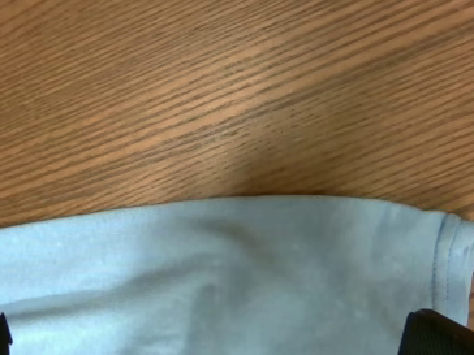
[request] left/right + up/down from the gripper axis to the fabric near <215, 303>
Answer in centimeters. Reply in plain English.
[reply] Move the gripper 0.5 cm to the right and 8.5 cm down.
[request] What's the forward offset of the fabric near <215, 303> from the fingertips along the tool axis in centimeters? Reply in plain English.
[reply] 10.6 cm along the approach axis.
